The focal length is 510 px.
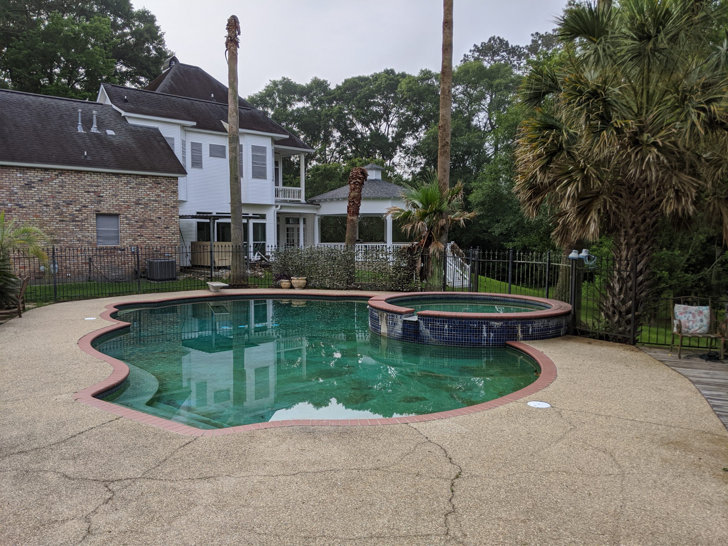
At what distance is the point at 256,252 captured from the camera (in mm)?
24234

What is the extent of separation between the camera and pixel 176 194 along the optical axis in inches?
851

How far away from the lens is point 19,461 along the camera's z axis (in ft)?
13.8

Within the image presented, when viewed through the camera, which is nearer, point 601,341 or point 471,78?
point 601,341

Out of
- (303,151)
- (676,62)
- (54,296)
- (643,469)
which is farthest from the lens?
(303,151)

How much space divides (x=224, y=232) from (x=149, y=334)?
15.3 meters

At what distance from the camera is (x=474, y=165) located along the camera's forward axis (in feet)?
123

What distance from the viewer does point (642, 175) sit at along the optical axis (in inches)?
346

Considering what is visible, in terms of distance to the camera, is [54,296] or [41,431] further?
[54,296]

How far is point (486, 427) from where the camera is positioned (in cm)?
504

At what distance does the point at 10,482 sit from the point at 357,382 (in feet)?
15.4

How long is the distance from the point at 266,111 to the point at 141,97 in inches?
834

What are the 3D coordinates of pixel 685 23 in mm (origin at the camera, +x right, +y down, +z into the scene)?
(5251, -4084, 8258)

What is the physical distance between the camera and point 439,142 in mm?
16844

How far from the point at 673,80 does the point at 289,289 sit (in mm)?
12474

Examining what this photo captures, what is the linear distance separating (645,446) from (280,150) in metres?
25.7

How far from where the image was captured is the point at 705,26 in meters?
8.55

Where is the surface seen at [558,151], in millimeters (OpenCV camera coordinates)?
(3775, -2352, 9797)

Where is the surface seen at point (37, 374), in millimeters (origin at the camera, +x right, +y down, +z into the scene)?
(-4496, 1394, 6965)

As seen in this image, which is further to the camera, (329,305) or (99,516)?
(329,305)

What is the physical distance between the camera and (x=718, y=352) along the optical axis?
319 inches

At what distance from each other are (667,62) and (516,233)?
19.8 meters

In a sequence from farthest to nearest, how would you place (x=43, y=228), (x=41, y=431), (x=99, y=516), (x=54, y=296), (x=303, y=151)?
(x=303, y=151) > (x=43, y=228) > (x=54, y=296) > (x=41, y=431) > (x=99, y=516)
